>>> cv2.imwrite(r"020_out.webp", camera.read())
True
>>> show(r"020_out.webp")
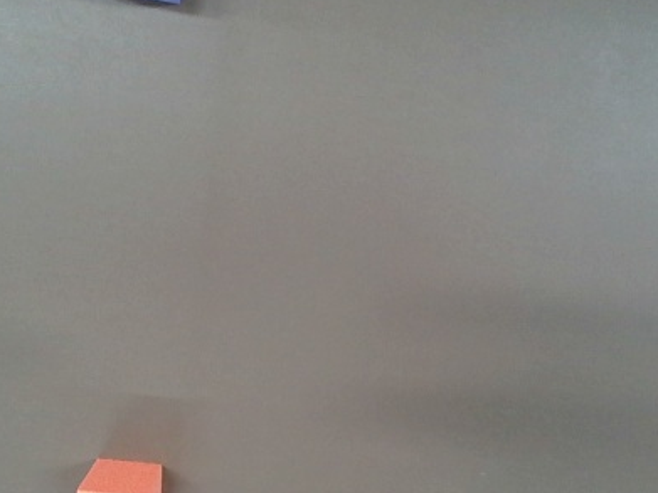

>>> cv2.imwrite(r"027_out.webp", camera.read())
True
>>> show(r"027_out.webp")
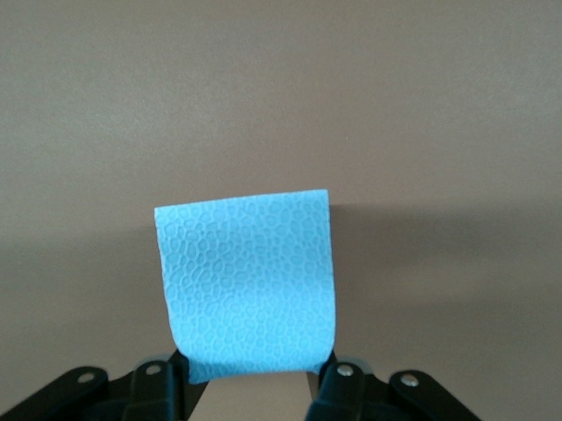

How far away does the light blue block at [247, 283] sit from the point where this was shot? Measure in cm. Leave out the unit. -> 12
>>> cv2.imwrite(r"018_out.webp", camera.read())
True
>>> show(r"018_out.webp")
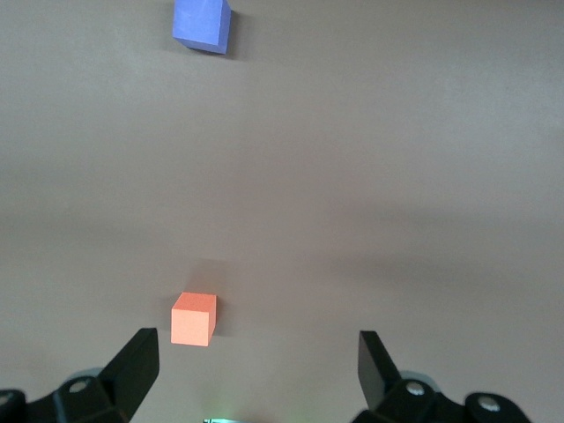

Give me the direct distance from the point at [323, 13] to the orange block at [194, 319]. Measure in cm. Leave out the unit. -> 50
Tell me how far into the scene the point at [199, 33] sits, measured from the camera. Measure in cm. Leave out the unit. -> 43
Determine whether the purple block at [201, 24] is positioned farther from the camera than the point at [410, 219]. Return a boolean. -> False
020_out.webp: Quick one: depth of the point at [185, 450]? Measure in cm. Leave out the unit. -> 57
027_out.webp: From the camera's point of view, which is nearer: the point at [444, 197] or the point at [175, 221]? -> point at [175, 221]
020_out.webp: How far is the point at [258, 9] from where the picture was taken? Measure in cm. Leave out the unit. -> 51
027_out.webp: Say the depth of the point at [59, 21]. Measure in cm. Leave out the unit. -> 21
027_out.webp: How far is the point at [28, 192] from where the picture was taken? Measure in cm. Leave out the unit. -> 22
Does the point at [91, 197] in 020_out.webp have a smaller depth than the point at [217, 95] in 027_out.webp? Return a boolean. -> False
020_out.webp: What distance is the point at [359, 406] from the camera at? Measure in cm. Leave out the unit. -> 57
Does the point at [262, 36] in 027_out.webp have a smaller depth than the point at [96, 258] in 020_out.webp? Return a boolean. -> True
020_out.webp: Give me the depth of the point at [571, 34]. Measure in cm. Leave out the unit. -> 53
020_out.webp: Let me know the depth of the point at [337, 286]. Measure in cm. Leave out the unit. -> 55
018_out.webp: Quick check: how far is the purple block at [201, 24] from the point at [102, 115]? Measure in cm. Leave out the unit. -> 21
